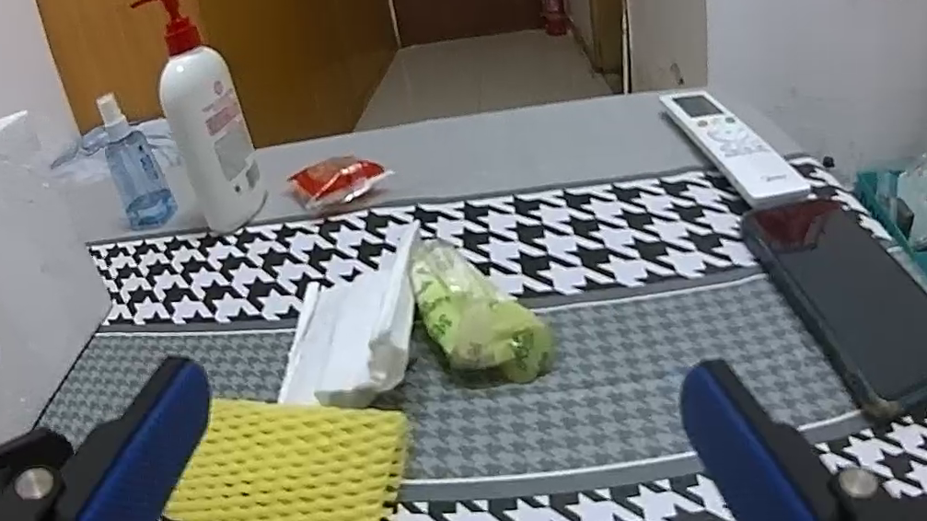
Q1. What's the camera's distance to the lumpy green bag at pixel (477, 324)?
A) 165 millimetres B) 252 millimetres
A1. B

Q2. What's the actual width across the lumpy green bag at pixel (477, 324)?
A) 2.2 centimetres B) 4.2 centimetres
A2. B

